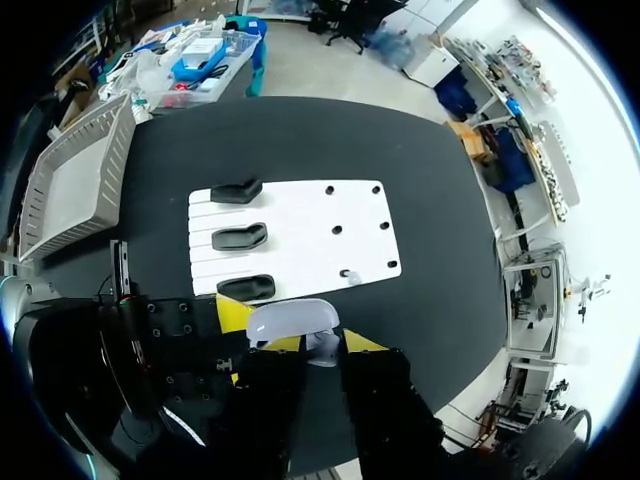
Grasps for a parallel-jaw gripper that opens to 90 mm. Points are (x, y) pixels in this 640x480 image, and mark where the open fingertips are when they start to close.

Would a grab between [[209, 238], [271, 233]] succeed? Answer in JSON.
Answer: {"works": true}

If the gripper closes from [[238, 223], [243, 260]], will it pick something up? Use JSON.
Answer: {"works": true}

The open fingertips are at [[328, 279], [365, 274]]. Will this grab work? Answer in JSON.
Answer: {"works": true}

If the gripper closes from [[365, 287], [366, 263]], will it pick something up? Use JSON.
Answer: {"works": false, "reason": "misses"}

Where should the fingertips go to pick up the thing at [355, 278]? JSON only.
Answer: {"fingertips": [[345, 262], [347, 290]]}

